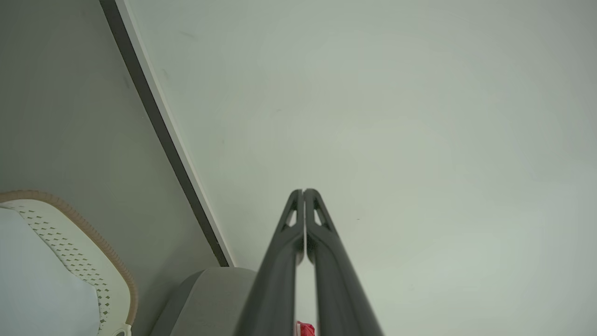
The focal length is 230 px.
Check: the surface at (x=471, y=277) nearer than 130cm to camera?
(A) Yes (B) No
(A)
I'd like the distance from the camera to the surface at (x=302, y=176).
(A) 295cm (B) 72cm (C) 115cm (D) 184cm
(B)
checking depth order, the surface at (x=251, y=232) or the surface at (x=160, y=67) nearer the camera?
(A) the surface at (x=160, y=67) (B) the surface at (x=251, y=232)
(A)
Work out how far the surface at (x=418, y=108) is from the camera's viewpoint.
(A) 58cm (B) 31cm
(A)
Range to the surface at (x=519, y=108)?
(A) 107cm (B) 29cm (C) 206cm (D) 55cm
(D)
